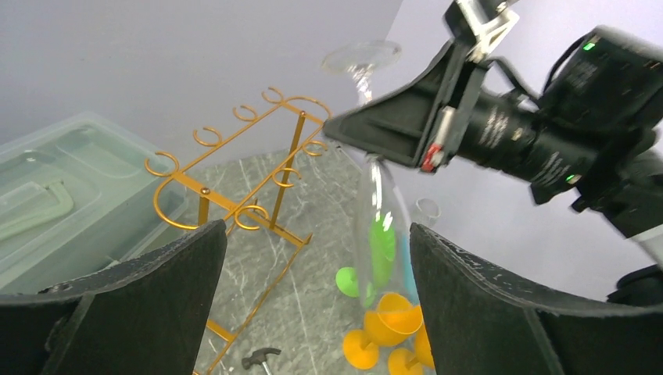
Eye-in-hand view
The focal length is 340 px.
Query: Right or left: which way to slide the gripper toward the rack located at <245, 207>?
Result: left
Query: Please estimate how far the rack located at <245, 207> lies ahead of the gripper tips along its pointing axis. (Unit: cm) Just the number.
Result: 13.0
